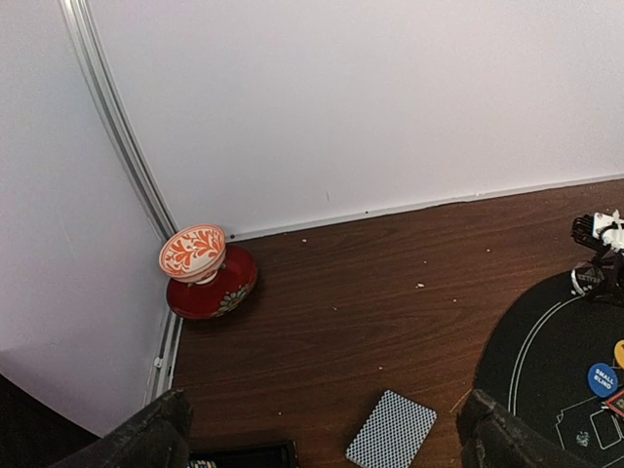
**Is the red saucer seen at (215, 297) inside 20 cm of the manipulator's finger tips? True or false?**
False.

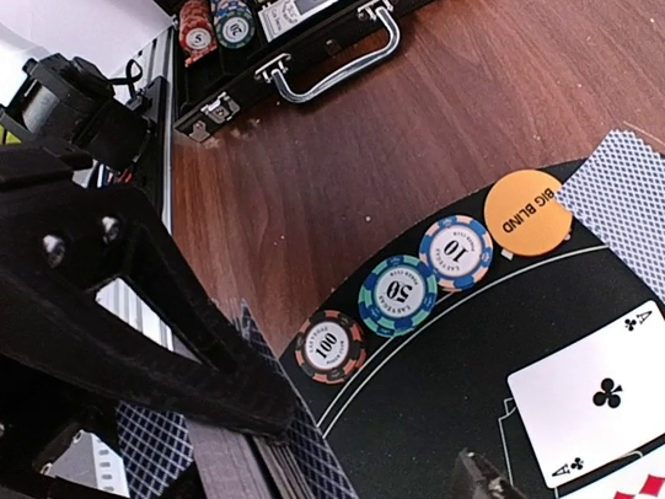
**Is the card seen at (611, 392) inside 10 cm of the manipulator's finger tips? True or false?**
False.

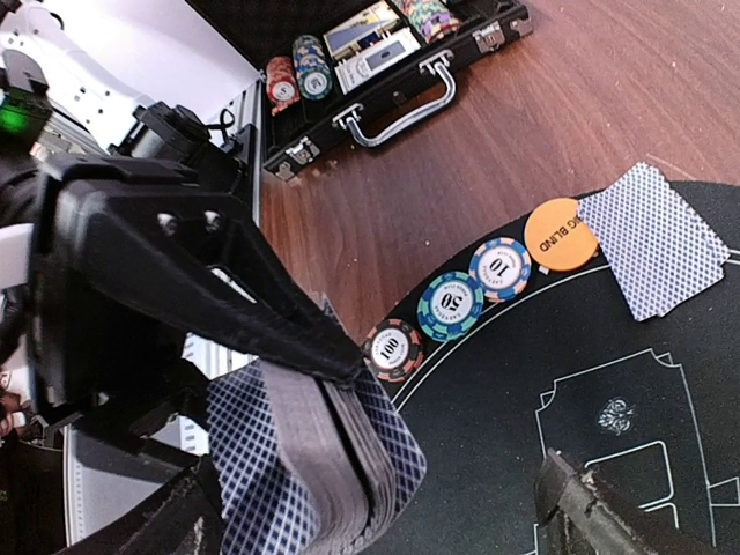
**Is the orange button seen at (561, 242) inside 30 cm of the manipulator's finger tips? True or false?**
True.

